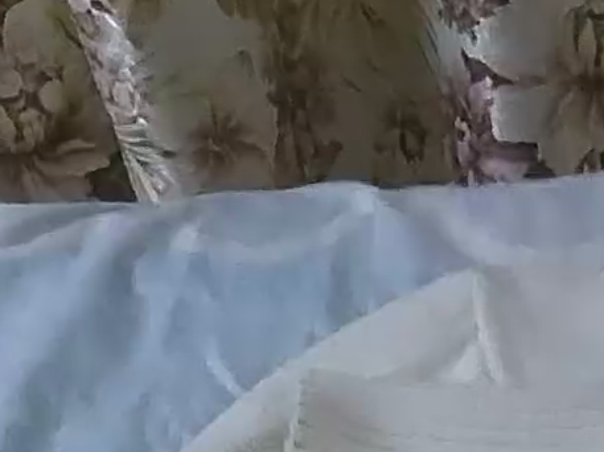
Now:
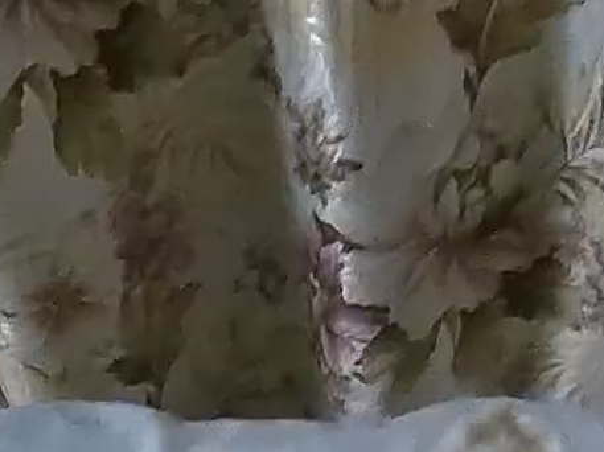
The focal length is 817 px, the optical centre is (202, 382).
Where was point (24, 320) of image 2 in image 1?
[185, 159]
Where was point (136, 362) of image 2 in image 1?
hidden
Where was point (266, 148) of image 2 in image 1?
[404, 2]
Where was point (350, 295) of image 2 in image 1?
[500, 132]
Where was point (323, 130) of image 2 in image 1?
out of view
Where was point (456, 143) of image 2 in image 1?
out of view
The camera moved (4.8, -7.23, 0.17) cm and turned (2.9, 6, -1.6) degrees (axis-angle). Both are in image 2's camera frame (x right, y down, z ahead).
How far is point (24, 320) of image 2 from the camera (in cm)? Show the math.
In image 1: (185, 159)
Lens distortion: too large to triangulate
Estimated depth ~ 47.6 cm
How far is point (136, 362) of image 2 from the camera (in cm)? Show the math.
In image 1: hidden, so can't triangulate
Estimated depth ~ 53.9 cm
